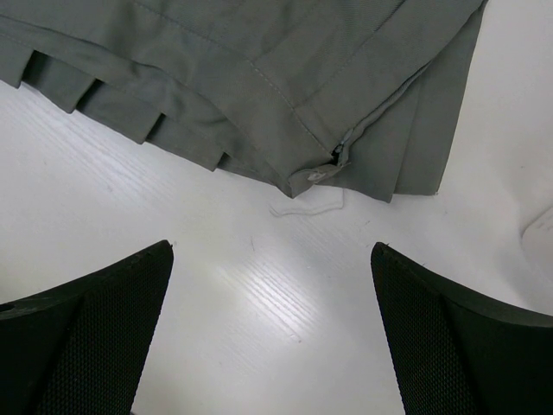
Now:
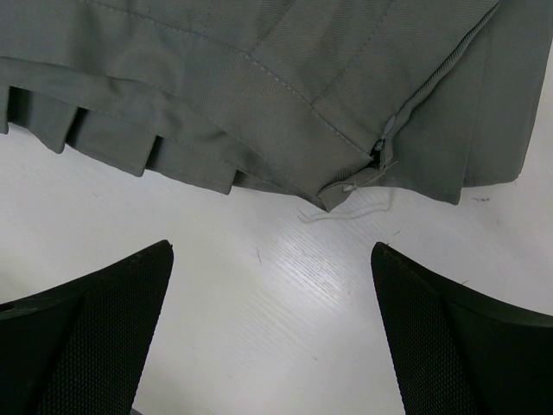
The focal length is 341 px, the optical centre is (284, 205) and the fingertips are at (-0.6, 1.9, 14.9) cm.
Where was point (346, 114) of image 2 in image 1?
[318, 121]
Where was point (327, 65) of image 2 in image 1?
[308, 82]
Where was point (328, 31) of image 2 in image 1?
[312, 59]
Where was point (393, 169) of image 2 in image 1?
[347, 169]
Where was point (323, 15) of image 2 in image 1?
[310, 47]
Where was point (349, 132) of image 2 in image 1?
[318, 134]
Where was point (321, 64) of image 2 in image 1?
[304, 81]
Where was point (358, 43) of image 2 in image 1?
[332, 71]
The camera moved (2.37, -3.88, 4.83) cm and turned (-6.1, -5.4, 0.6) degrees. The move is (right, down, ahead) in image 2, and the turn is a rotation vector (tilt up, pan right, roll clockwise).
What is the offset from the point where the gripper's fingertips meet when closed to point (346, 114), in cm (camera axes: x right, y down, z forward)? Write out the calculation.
In image 1: (318, 121)
Lens distortion: small
With the camera's turn undone = (318, 121) rotated by (6.1, 5.4, -0.6) degrees = (351, 79)
Shift in y = 79 - 114 = -35 px
Pixels from centre = 79 - 205 = -126 px
Depth = (focal length × move down - pixels from centre × move ahead) / shift = (341 × (-3.88) - (-126) × 4.83) / (-35) = (-1323.08 - (-608.58)) / (-35) = -714.5 / (-35) = 20.4 cm
Right of the camera = (x - centre x) × depth / focal length = (346 - 284) × 20.4 / 341 = 3.7 cm
Down from the camera = (y - centre y) × depth / focal length = (114 - 205) × 20.4 / 341 = -5.4 cm
From the fingertips = (right, down, depth) - fingertips = (3.7, -5.4, 20.4) - (-0.6, 1.9, 14.9) = (4.3, -7.3, 5.5) cm
Is that point where the fingertips would close? no
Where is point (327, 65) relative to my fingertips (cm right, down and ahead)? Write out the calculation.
In image 1: (308, 82)
Lens distortion: small
With the camera's turn undone = (308, 82) rotated by (6.1, 5.4, -0.6) degrees = (341, 37)
Shift in y = 37 - 65 = -28 px
Pixels from centre = 37 - 205 = -168 px
Depth = (focal length × move down - pixels from centre × move ahead) / shift = (341 × (-3.88) - (-168) × 4.83) / (-28) = (-1323.08 - (-811.44)) / (-28) = -511.64 / (-28) = 18.3 cm
Right of the camera = (x - centre x) × depth / focal length = (327 - 284) × 18.3 / 341 = 2.3 cm
Down from the camera = (y - centre y) × depth / focal length = (65 - 205) × 18.3 / 341 = -7.5 cm
From the fingertips = (right, down, depth) - fingertips = (2.3, -7.5, 18.3) - (-0.6, 1.9, 14.9) = (2.9, -9.4, 3.4) cm
Is that point where the fingertips would close? no
